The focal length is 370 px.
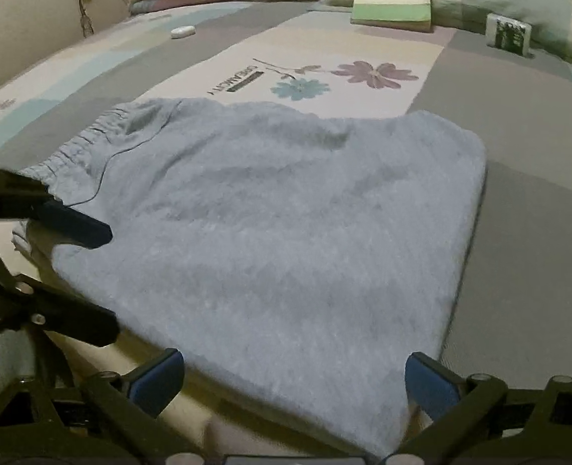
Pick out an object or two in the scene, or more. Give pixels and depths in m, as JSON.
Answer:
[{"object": "light blue garment", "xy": [288, 224], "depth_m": 0.226}, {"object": "bed", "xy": [559, 275], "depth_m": 0.196}]

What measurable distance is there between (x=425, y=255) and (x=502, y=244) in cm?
7.0

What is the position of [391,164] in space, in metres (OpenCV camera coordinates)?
(0.077, -0.051, 0.264)

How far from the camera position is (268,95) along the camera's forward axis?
43.0 centimetres

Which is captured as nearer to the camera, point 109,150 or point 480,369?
point 480,369

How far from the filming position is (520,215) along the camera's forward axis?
23.9cm

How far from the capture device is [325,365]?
159 millimetres

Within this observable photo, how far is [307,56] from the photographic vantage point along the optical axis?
1.740 ft

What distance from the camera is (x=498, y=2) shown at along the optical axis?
1.860ft

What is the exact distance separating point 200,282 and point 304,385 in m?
0.079

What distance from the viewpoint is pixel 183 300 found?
187 mm

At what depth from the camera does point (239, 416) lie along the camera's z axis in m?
0.165

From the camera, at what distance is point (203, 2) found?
3.680ft

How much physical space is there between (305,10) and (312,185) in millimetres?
753

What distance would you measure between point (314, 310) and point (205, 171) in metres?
0.134

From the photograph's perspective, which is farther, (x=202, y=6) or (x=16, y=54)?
(x=16, y=54)

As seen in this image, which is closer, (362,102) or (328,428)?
(328,428)

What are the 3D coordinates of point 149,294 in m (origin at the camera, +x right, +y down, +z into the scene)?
(-0.074, 0.032, 0.190)
